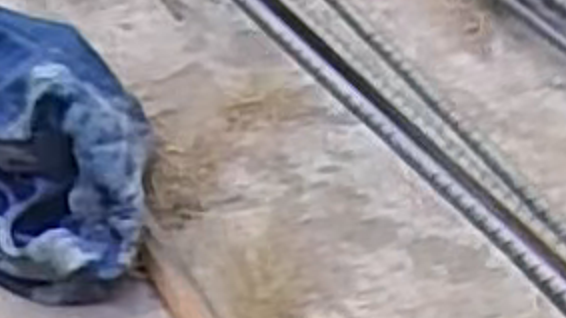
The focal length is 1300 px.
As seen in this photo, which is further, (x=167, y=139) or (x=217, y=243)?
(x=167, y=139)

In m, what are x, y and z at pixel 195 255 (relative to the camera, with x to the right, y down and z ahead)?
(-0.057, 0.062, 0.851)

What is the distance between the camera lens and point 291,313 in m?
0.81

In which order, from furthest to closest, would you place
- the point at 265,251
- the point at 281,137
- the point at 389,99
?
the point at 281,137 → the point at 265,251 → the point at 389,99

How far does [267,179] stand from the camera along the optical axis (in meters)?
0.91

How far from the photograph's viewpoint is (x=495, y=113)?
3.144 feet

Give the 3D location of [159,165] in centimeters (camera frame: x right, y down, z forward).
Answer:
(-8.7, 0.4, 92.8)

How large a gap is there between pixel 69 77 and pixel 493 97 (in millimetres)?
312

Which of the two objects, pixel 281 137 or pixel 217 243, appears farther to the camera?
pixel 281 137

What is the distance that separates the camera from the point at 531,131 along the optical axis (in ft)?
3.09

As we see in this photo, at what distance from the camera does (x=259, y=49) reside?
1026 mm

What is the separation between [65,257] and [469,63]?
0.36 meters

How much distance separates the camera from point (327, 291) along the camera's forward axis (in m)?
0.83

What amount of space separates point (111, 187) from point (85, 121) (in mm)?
46

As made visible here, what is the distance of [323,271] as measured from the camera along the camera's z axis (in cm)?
84.2

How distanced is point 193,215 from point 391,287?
14.7 centimetres

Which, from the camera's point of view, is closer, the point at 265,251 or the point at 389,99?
the point at 389,99

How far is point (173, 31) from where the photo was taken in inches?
41.91

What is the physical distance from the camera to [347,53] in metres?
0.77

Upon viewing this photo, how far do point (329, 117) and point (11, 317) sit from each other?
0.28 metres

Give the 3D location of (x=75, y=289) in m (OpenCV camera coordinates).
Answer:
(-0.130, 0.082, 0.826)

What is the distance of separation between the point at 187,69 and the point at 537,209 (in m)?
0.43

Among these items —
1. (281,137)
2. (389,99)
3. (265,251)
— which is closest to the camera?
(389,99)
